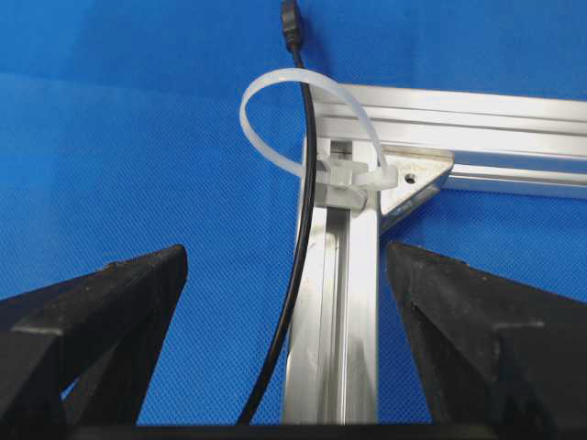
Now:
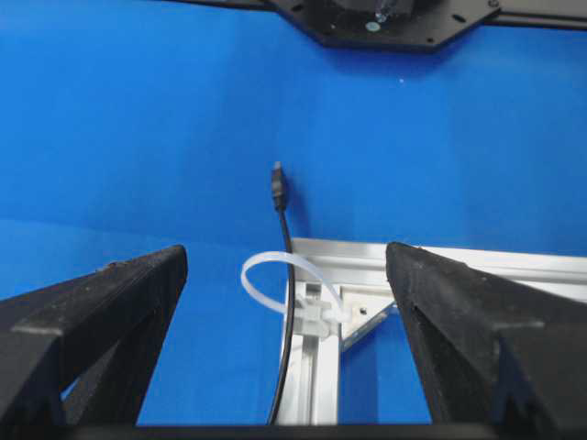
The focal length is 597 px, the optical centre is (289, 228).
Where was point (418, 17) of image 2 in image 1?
out of view
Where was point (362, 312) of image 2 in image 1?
[408, 180]
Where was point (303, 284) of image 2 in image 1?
[326, 141]
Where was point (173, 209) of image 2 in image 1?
[150, 53]
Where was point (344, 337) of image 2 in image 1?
[384, 213]
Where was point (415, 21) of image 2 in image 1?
out of view
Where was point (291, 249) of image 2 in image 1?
[309, 95]
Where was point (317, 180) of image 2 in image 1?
[342, 19]
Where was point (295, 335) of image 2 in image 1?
[317, 210]
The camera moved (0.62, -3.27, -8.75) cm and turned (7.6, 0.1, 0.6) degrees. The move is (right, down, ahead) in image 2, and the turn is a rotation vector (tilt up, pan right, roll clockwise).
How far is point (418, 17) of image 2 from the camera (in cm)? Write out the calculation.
Same point in image 1: out of view, so can't triangulate
Estimated depth: about 48.1 cm
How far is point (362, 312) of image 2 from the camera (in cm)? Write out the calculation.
Same point in image 1: (408, 180)
Lens distortion: small
Corrected for the turn = (408, 180) rotated by (-7.6, -0.1, -0.6) degrees = (407, 258)
Parallax in y = 258 - 312 = -54 px
Pixels from centre = 258 - 228 = 30 px
Depth = (focal length * move down - pixels from centre * move ahead) / parallax = (597 * (-3.27) - 30 * (-8.75)) / (-54) = (-1952.19 - (-262.5)) / (-54) = -1689.69 / (-54) = 31.3 cm
